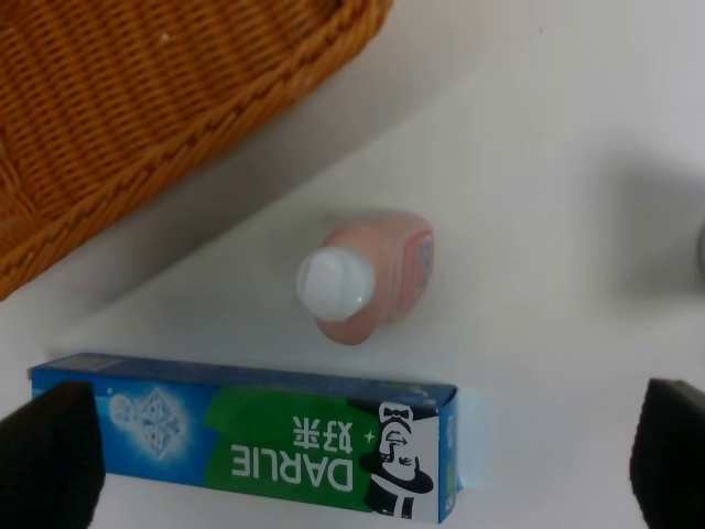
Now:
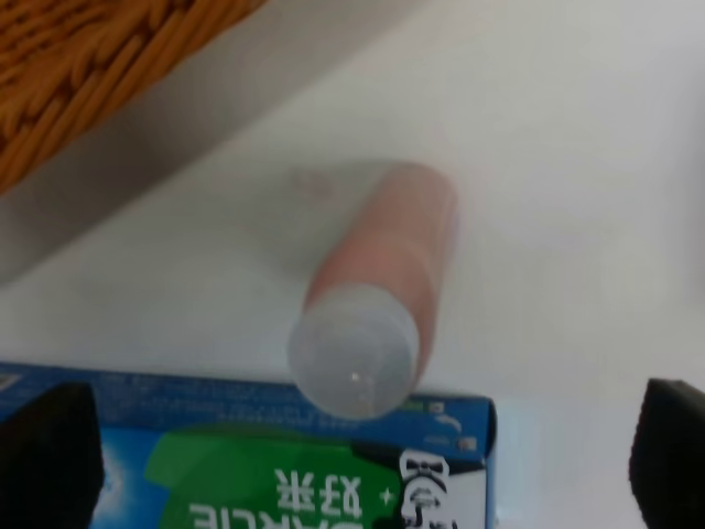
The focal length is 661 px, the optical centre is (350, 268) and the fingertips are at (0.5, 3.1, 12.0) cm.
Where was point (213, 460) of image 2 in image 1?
[251, 409]
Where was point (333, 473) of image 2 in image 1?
[333, 419]
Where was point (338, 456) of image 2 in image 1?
[337, 406]
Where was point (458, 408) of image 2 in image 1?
[430, 388]
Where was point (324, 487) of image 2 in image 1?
[326, 430]
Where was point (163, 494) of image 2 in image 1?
[214, 436]
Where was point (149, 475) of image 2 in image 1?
[205, 422]
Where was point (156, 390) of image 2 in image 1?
[218, 370]
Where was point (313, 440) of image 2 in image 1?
[321, 396]
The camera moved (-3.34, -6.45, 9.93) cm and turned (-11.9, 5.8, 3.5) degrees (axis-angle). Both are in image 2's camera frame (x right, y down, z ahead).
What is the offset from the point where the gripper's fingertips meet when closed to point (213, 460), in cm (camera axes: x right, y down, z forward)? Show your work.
Match in image 1: (251, 409)
Lens distortion: small
With the camera's turn undone = (251, 409) rotated by (11.9, -5.8, -3.5) degrees = (189, 279)
Parallax in y = 279 - 460 = -181 px
Pixels from centre = 279 - 268 = 11 px
Depth = (focal length * move down - pixels from centre * move ahead) / parallax = (661 * (-6.45) - 11 * 9.93) / (-181) = (-4263.45 - 109.23) / (-181) = -4372.68 / (-181) = 24.2 cm
Right of the camera = (x - centre x) * depth / focal length = (213 - 350) * 24.2 / 661 = -5.0 cm
Down from the camera = (y - centre y) * depth / focal length = (460 - 268) * 24.2 / 661 = 7.0 cm
From the fingertips = (right, down, depth) - fingertips = (-5.0, 7.0, 24.2) - (0.5, 3.1, 12.0) = (-5.5, 3.9, 12.2) cm
Is that point where the fingertips would close? no
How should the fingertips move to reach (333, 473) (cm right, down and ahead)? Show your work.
Match in image 1: (333, 419)
Lens distortion: small
With the camera's turn undone = (333, 419) rotated by (11.9, -5.8, -3.5) degrees = (272, 282)
Parallax in y = 282 - 473 = -191 px
Pixels from centre = 282 - 268 = 14 px
Depth = (focal length * move down - pixels from centre * move ahead) / parallax = (661 * (-6.45) - 14 * 9.93) / (-191) = (-4263.45 - 139.02) / (-191) = -4402.47 / (-191) = 23.0 cm
Right of the camera = (x - centre x) * depth / focal length = (333 - 350) * 23.0 / 661 = -0.6 cm
Down from the camera = (y - centre y) * depth / focal length = (473 - 268) * 23.0 / 661 = 7.1 cm
From the fingertips = (right, down, depth) - fingertips = (-0.6, 7.1, 23.0) - (0.5, 3.1, 12.0) = (-1.1, 4.0, 11.0) cm
Is that point where the fingertips would close? no
